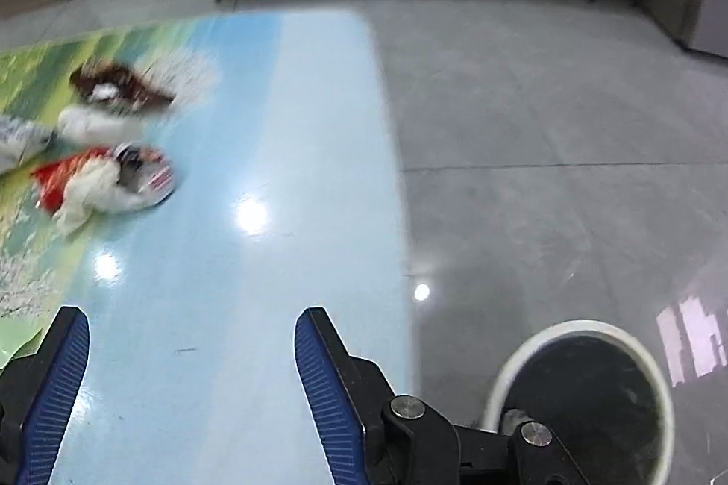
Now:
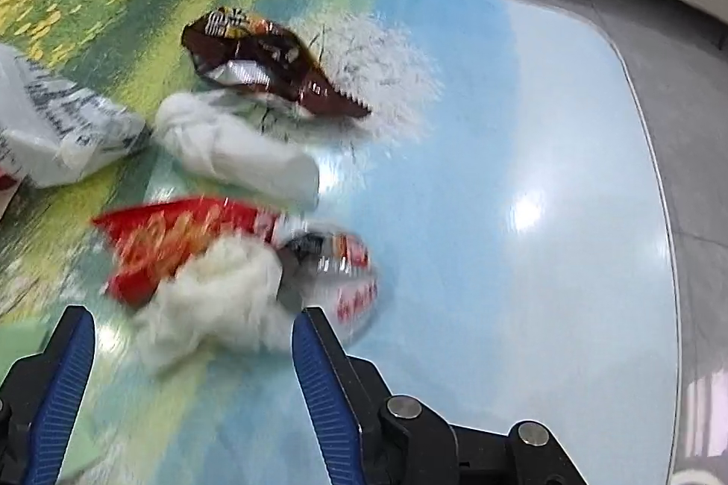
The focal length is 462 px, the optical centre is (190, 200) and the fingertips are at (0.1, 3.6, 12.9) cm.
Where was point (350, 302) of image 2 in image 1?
[158, 178]
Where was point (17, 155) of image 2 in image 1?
out of view
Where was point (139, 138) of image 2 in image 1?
[51, 138]
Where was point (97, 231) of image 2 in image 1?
[32, 182]
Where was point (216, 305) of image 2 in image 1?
[87, 186]
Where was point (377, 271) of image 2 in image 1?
[171, 165]
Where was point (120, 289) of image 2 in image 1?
[46, 201]
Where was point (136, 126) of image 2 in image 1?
[48, 131]
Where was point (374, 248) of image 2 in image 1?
[171, 155]
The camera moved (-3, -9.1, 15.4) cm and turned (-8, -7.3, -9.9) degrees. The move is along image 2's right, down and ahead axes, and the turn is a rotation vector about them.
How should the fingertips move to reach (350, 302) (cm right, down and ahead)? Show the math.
Same point in image 1: (158, 178)
Lens distortion: small
Without the rotation = (158, 178) rotated by (8, 7.3, 9.9) degrees = (227, 113)
Parallax in y = 113 - 302 = -189 px
Pixels from centre = 113 - 200 = -87 px
Depth = (focal length * move down - pixels from centre * move ahead) / parallax = (462 * (-9.1) - (-87) * 15.4) / (-189) = (-4204.2 - (-1339.8)) / (-189) = -2864.4 / (-189) = 15.2 cm
Right of the camera ~ 5.6 cm
Down from the camera ~ 3.6 cm
From the fingertips = (right, down, depth) - fingertips = (5.6, 3.6, 15.2) - (0.1, 3.6, 12.9) = (5.5, 0.0, 2.3) cm
Between the fingers? no
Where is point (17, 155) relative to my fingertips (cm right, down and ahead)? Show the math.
Same point in image 1: out of view, so can't triangulate
Depth ~ 19.8 cm
Right of the camera ~ -7.8 cm
Down from the camera ~ -2.0 cm
From the fingertips = (right, down, depth) - fingertips = (-7.8, -2.0, 19.8) - (0.1, 3.6, 12.9) = (-7.9, -5.6, 6.9) cm
Between the fingers? no
